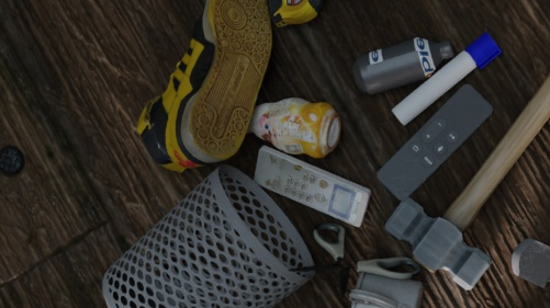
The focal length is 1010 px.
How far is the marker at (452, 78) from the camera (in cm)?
111.3
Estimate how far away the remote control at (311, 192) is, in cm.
113.9
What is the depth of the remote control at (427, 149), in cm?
112.6
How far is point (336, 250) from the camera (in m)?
1.080
